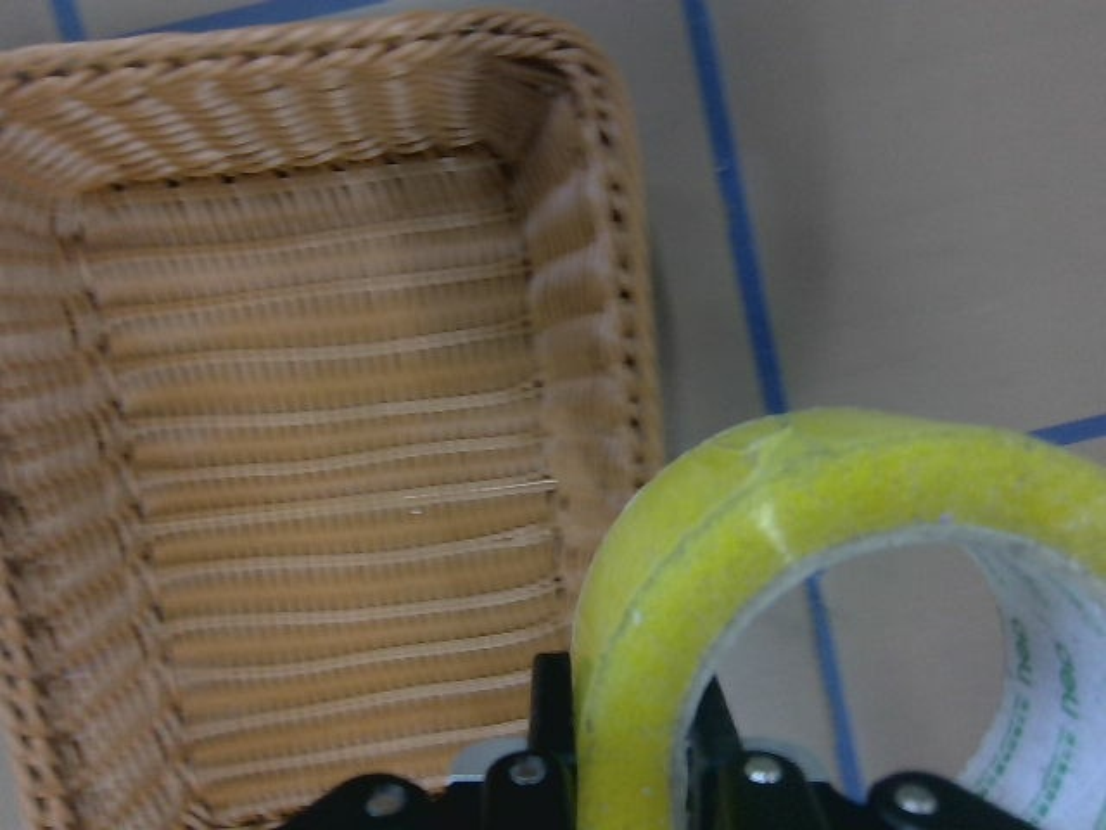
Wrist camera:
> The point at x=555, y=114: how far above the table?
1.6 inches.
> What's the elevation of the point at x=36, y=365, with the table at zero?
1.4 inches.
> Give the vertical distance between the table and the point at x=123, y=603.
0.9 inches.
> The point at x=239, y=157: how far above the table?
0.6 inches.
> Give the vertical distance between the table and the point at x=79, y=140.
1.6 inches.
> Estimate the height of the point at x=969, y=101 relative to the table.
0.0 inches.
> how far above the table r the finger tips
7.3 inches.
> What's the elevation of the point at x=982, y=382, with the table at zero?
0.0 inches.
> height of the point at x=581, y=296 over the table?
1.6 inches.
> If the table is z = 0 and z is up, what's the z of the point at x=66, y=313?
0.7 inches.
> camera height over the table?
13.2 inches.
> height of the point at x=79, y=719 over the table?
2.2 inches.
